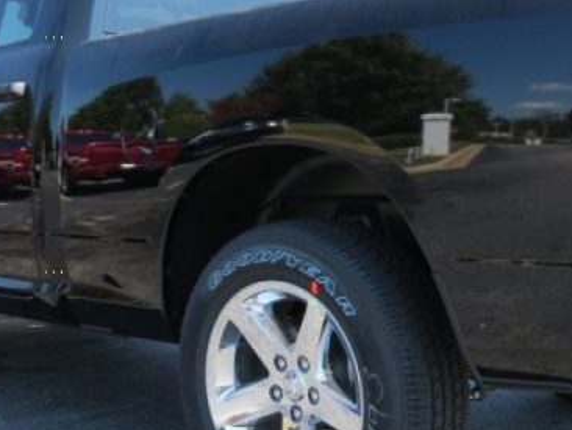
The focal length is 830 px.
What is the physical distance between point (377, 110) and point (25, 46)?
5.34 ft

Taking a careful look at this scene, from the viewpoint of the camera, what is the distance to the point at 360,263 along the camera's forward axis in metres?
2.00

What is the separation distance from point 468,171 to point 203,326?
2.96ft

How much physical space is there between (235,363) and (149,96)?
0.82 m

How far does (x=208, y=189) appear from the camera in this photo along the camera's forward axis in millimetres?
2453

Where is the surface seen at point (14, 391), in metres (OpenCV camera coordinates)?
(-1.19, 0.78, 3.81)

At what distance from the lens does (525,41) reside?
1.72 m

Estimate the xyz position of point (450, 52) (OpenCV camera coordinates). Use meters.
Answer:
(0.37, -0.37, 1.84)

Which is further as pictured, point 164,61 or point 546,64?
point 164,61

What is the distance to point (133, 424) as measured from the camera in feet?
10.8

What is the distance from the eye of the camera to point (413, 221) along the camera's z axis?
1890 millimetres

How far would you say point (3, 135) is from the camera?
3.01 metres

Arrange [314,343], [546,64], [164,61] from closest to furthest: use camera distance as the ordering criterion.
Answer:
[546,64] < [314,343] < [164,61]

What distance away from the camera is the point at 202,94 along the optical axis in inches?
92.5

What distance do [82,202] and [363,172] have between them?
108 centimetres

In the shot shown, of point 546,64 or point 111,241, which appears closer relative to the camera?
point 546,64

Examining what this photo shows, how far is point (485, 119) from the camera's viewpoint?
1.76 meters

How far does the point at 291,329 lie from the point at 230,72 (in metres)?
0.72

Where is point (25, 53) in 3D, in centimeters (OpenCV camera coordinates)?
(-91, -57, 302)

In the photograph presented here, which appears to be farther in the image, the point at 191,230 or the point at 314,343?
the point at 191,230

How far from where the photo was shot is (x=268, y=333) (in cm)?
219

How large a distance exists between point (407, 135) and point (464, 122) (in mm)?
154

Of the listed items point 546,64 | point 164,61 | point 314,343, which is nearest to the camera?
point 546,64
